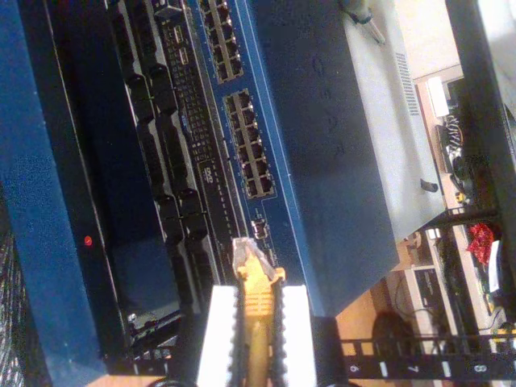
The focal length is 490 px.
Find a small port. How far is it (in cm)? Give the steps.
Location: (259, 225)
Edge pixels: (258, 219), (261, 239)
Size in the image = sqrt((261 - 258)^2 + (239 - 219)^2) = 20 px
Real size ≈ 1.7 cm
Depth = focal length * real size / size in the image = 490 * 1.7 / 20 = 41.6 cm
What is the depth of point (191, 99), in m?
0.414
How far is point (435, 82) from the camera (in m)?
2.477
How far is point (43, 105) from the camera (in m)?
0.503
